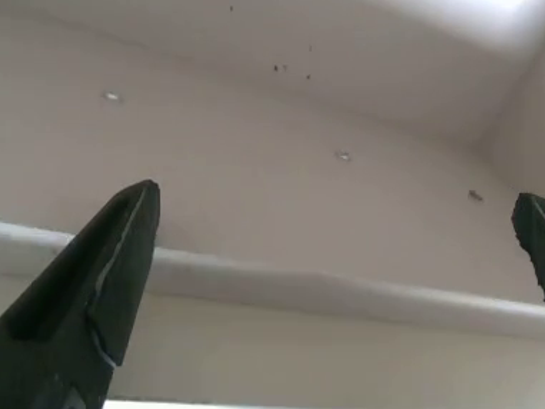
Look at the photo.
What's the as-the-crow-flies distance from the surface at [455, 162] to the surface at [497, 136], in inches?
1.1 inches
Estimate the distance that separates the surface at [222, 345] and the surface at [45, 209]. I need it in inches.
2.8 inches
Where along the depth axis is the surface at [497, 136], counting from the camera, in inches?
10.3 inches
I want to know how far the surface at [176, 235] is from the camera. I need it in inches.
6.4 inches
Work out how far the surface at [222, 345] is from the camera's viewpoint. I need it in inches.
5.9 inches
